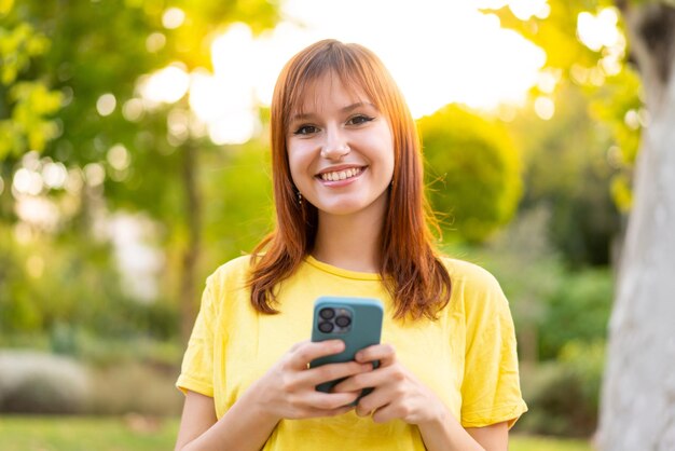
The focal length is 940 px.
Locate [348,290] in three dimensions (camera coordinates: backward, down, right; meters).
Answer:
(-2.00, 0.14, 0.02)

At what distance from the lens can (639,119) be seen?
6301 millimetres

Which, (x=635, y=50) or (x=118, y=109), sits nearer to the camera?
(x=635, y=50)

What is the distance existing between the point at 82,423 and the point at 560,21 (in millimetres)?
8555

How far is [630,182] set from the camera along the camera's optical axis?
8.19 meters

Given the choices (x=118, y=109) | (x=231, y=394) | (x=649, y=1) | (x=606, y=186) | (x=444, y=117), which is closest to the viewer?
(x=231, y=394)

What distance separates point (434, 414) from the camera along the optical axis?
1795mm

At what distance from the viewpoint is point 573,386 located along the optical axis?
13.7m

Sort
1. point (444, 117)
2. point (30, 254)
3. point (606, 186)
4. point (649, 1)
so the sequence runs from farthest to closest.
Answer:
point (606, 186) > point (30, 254) > point (444, 117) > point (649, 1)

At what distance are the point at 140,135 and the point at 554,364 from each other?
24.8 ft

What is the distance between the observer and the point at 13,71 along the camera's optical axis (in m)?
4.99

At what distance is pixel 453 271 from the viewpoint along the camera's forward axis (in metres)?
2.06

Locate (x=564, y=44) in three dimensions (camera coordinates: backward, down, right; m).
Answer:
(-5.34, -1.02, 1.29)

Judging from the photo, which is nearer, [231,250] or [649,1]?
[649,1]

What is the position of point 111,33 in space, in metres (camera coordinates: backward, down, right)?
(-8.66, -1.76, -2.08)

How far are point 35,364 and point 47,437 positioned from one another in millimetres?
3183

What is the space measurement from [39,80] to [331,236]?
6.07 meters

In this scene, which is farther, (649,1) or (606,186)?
(606,186)

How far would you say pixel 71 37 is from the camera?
8039mm

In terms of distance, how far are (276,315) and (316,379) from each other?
333 mm

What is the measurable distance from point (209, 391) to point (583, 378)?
11.9 metres

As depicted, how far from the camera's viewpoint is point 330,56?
1.99 metres

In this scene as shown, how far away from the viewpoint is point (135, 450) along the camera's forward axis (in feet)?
32.7
